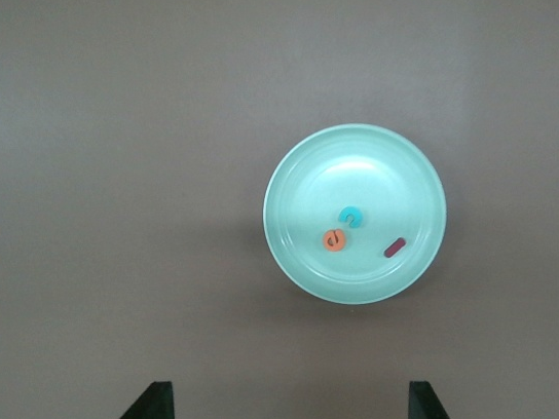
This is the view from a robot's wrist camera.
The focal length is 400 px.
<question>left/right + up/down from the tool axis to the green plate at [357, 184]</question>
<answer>54 mm to the right / 99 mm up.</answer>
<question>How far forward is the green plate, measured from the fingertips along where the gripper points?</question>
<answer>Around 290 mm.</answer>
